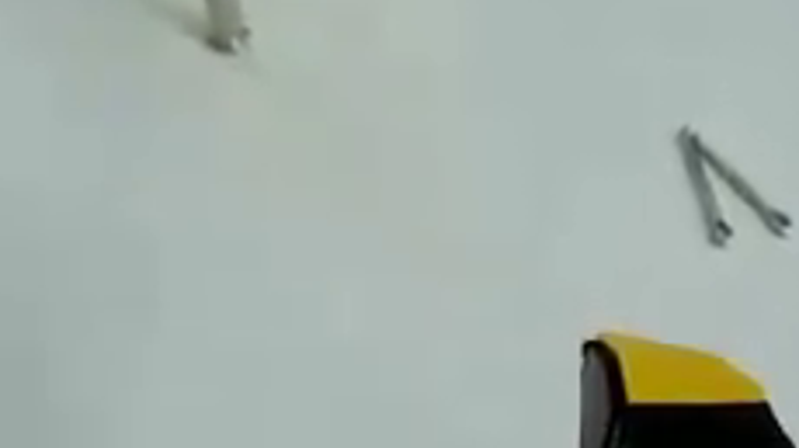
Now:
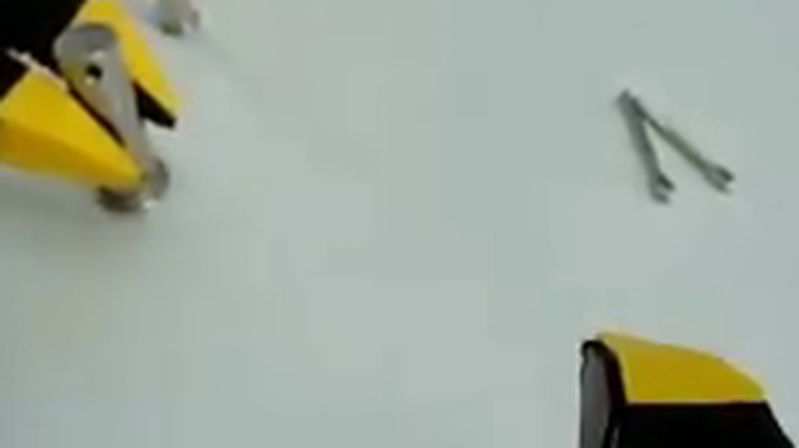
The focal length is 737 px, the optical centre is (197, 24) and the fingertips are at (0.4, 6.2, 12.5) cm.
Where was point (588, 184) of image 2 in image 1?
[641, 222]
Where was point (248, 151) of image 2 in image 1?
[294, 168]
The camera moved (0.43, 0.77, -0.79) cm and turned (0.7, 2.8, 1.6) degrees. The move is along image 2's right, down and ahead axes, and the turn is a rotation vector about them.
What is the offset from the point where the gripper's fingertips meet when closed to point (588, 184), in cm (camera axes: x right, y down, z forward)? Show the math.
In image 1: (641, 222)
Lens distortion: too large to triangulate
Depth ≈ 21.3 cm
Right of the camera ≈ 12.8 cm
Down from the camera ≈ 5.2 cm
Offset = (right, down, depth) - fingertips = (12.8, 5.2, 21.3) - (0.4, 6.2, 12.5) = (12.4, -1.0, 8.8) cm
Between the fingers? no
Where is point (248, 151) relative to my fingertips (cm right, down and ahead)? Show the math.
In image 1: (294, 168)
Lens distortion: too large to triangulate
Depth ≈ 25.6 cm
Right of the camera = (x - centre x) * depth / focal length = (248 - 197) * 25.6 / 737 = 1.8 cm
Down from the camera = (y - centre y) * depth / focal length = (151 - 24) * 25.6 / 737 = 4.4 cm
Offset = (right, down, depth) - fingertips = (1.8, 4.4, 25.6) - (0.4, 6.2, 12.5) = (1.4, -1.8, 13.1) cm
Between the fingers? no
